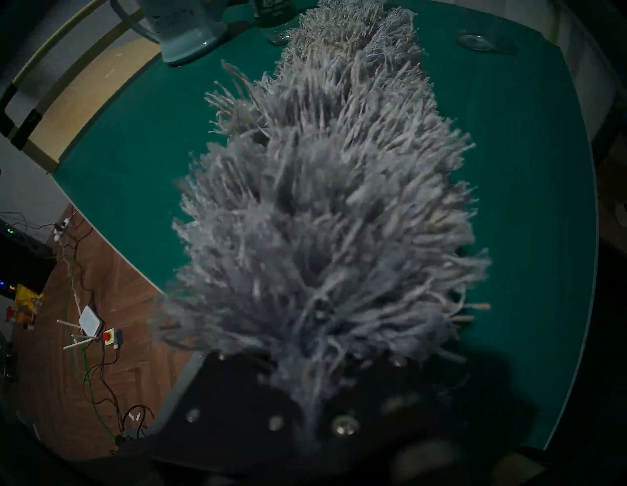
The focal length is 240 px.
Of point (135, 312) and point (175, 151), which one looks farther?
point (135, 312)

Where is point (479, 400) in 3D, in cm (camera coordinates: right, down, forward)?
(9.9, 9.2, 11.7)

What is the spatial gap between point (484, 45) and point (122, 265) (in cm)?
171.1

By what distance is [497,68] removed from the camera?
21.7 cm

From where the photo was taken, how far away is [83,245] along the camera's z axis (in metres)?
1.454

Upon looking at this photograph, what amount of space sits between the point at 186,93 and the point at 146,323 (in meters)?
1.142

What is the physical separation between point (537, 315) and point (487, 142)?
144 millimetres

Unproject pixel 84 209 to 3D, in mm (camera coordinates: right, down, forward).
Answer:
(-309, -45, 278)

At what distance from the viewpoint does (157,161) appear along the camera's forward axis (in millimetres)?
271

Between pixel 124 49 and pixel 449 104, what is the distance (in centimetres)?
124.9

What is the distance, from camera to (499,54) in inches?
8.92

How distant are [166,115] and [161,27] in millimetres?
200

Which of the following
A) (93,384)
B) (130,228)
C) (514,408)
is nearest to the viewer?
(514,408)

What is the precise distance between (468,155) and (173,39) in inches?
19.78

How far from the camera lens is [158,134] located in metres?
0.297

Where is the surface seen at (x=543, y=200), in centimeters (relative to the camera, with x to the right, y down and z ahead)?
(17.9, -3.2, 15.2)

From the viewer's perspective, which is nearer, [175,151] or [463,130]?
[463,130]

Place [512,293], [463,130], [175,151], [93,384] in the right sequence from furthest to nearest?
1. [93,384]
2. [175,151]
3. [463,130]
4. [512,293]

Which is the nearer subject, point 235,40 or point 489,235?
point 489,235

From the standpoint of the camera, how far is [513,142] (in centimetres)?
17.7

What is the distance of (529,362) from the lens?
117 mm

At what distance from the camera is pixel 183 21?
1.054 ft

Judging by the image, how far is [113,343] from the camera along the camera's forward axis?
103.7 cm
